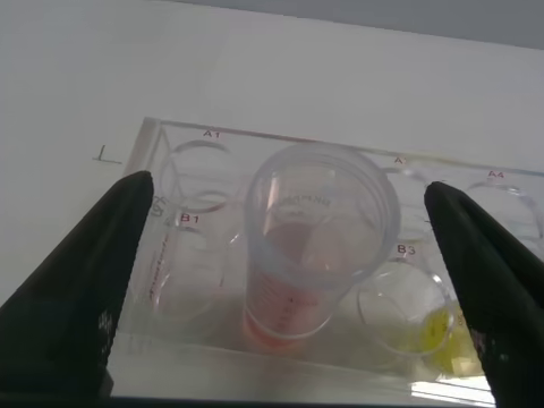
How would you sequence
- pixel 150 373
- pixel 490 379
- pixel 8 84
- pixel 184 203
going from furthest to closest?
pixel 8 84
pixel 184 203
pixel 150 373
pixel 490 379

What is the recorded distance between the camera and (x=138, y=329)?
17.4 cm

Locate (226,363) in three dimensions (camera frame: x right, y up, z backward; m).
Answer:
(-0.021, -0.074, -0.168)

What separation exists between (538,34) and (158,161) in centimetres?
29.7

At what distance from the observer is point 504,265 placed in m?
0.086

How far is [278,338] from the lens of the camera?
0.555 ft

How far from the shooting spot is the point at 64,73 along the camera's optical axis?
25.4cm

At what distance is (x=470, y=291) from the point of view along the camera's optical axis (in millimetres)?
95

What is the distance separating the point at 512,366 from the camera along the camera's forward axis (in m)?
0.079

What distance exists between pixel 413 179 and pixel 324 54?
0.398ft

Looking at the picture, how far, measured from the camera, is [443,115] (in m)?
0.253

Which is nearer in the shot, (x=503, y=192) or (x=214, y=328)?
(x=214, y=328)

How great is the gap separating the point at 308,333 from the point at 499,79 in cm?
23.5

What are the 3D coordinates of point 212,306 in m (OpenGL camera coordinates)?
(-0.029, -0.050, -0.178)

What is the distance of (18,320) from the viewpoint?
67 millimetres

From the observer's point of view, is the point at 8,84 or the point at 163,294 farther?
the point at 8,84

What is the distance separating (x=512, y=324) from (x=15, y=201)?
236 millimetres

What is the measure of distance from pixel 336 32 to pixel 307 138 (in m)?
0.111

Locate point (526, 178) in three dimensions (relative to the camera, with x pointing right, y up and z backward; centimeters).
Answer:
(15.6, 1.6, -23.1)

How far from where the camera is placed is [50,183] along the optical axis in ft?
0.692

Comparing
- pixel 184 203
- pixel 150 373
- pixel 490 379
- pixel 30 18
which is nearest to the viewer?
pixel 490 379

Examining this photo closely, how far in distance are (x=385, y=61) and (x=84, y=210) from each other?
231 mm
